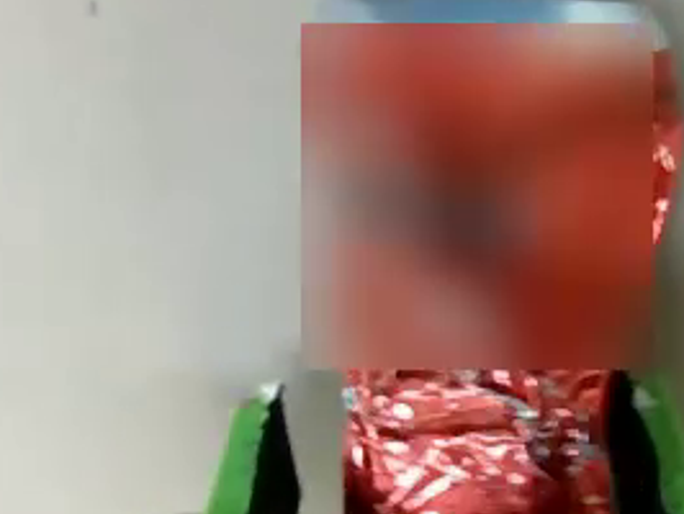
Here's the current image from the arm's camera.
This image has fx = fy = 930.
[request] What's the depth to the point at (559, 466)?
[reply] 137 mm
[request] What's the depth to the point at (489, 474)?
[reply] 139 mm
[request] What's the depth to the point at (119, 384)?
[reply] 193 mm
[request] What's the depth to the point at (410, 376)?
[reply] 139 mm
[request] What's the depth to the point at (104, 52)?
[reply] 181 mm
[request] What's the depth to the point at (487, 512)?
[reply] 139 mm
